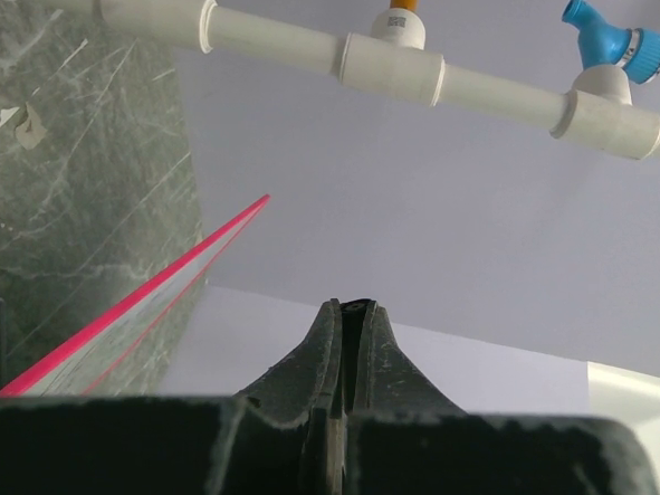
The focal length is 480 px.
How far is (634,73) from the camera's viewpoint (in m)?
0.35

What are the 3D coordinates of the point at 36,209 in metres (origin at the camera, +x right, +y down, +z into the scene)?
(-0.269, -0.035, 0.472)

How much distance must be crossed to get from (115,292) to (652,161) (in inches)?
29.63

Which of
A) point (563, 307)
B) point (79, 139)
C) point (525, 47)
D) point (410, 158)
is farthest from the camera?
point (563, 307)

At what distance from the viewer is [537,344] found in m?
1.03

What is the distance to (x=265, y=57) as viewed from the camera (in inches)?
12.56

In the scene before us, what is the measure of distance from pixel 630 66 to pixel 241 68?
48.9cm

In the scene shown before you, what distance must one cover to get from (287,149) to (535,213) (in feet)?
1.34

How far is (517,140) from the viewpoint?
65.9 centimetres

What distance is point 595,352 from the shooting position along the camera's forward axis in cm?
101.2

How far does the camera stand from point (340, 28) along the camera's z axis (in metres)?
0.60

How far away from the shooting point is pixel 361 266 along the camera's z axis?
951 mm

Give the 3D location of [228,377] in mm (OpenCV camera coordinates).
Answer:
(-198, 256, 972)

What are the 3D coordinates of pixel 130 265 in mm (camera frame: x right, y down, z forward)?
(-269, 25, 684)

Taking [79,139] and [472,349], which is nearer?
[79,139]

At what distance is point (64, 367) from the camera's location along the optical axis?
0.767ft

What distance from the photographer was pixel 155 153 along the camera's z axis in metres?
0.69

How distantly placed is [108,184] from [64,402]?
1.978 feet

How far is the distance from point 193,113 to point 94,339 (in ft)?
1.88

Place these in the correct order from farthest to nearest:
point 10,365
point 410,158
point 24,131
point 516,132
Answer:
1. point 410,158
2. point 516,132
3. point 10,365
4. point 24,131

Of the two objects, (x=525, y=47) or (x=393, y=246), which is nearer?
(x=525, y=47)

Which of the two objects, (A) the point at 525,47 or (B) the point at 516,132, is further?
(B) the point at 516,132

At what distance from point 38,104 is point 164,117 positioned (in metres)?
0.25
